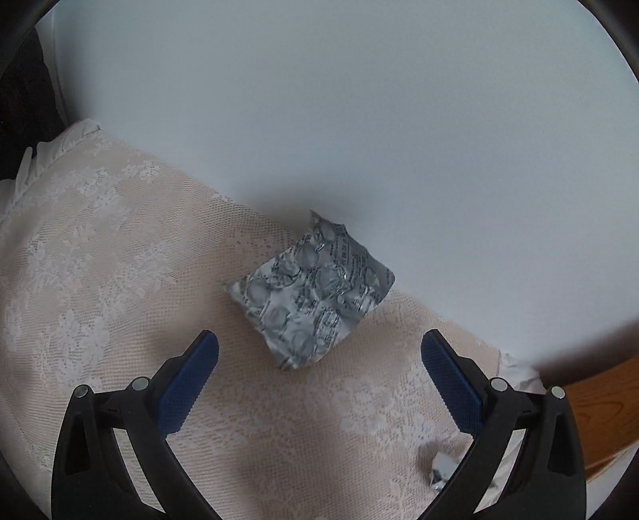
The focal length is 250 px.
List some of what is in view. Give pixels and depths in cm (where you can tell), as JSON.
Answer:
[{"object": "white wall", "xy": [359, 119], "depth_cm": 10.4}, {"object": "smaller foil scrap", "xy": [441, 471]}, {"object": "crumpled foil blister pack", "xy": [314, 291]}, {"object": "lace-covered bench", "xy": [119, 260]}]

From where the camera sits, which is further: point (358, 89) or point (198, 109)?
point (198, 109)

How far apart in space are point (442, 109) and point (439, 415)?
19.9cm

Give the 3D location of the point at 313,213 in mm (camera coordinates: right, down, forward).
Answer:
(-3, -34, 164)

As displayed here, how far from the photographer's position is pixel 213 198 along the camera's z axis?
19.4cm

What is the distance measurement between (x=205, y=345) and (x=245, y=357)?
0.050 metres

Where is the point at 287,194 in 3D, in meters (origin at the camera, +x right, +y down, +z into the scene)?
(-0.021, -0.047, 0.162)

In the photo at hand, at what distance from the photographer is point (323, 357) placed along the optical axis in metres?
0.154

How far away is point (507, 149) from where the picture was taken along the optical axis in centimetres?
7.7

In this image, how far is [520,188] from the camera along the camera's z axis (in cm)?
8.5

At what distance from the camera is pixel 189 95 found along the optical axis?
0.420ft

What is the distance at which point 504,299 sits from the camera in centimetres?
13.4

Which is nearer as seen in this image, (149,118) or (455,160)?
(455,160)

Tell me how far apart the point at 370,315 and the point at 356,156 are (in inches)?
4.40

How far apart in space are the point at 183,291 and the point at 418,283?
0.164 metres

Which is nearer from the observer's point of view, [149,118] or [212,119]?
[212,119]

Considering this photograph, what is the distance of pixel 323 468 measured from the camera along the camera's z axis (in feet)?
0.378

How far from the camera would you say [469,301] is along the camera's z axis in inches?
6.02
